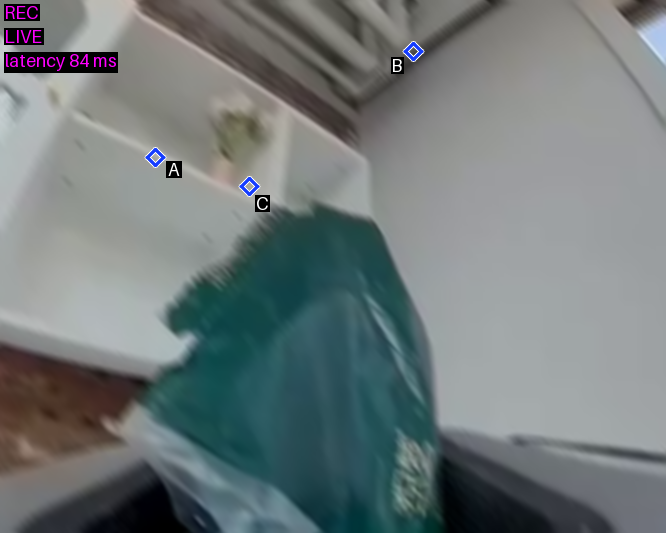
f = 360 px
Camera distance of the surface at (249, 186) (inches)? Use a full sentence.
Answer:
In camera coordinates, the surface at (249, 186) has a depth of 30.7 in.
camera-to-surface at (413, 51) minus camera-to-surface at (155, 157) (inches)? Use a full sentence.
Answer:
The additional distance from the camera to the surface at (413, 51), beyond the surface at (155, 157), is 35.7 in.
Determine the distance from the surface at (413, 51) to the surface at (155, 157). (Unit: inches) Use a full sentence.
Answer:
distance from the surface at (413, 51) to the surface at (155, 157) is roughly 53.8 in
